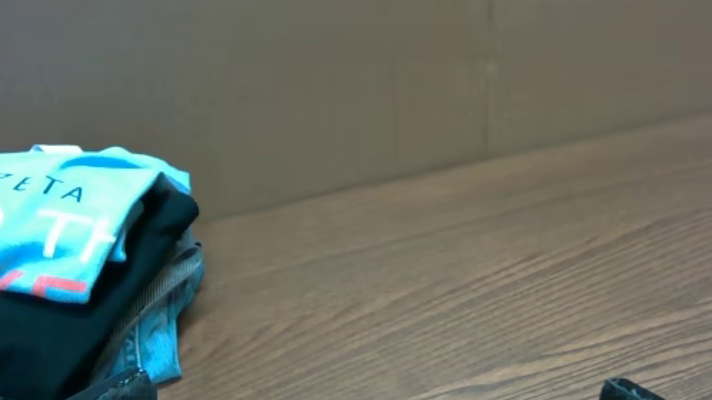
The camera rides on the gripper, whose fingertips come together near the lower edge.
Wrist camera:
**Question:** Can you tell how far the light blue T-shirt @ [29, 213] is from the camera?
A. 24.4 inches B. 5.3 inches C. 11.3 inches
**Answer:** C

**Question:** How far to the left or right of where the gripper is pointing is the light blue T-shirt?
A. right: 8.6 inches B. left: 8.6 inches
**Answer:** B

